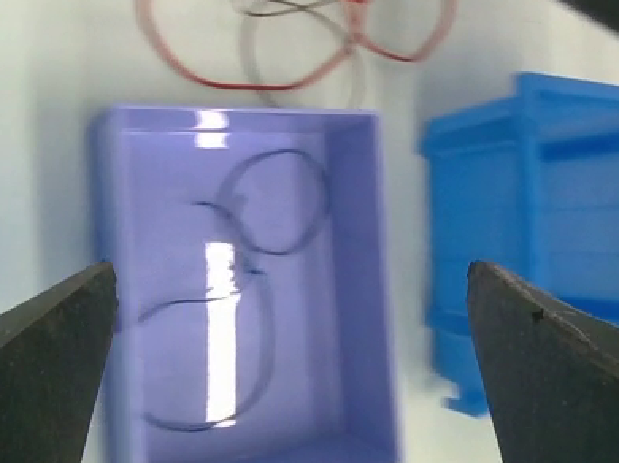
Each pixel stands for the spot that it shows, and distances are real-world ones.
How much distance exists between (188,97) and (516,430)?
332 millimetres

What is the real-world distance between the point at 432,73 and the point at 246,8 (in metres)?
0.17

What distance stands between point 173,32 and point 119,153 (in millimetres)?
127

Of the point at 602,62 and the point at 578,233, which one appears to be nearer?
the point at 578,233

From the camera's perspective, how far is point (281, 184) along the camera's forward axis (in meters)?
0.43

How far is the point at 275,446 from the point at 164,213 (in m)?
0.18

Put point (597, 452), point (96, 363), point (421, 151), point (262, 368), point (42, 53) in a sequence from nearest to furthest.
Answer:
point (597, 452) → point (96, 363) → point (42, 53) → point (262, 368) → point (421, 151)

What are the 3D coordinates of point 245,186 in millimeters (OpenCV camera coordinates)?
(-44, -31, 418)

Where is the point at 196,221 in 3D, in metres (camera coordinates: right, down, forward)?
(-0.073, -0.007, 0.400)

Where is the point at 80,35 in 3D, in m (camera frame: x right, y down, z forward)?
(-0.140, -0.119, 0.368)

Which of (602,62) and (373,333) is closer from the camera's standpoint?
(373,333)

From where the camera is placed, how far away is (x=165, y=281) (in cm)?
39.0

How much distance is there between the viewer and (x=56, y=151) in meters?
0.36

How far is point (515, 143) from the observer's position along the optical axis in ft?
1.36

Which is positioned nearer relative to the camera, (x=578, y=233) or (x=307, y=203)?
(x=307, y=203)

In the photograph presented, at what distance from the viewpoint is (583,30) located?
611 millimetres

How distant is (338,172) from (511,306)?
0.32 metres

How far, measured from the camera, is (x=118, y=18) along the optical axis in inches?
14.96

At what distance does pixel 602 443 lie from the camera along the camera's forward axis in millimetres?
86

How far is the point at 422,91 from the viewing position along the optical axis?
0.50 metres

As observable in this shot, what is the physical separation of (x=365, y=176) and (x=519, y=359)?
0.29 m

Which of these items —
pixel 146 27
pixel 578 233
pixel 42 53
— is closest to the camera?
pixel 42 53

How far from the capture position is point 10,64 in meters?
0.35
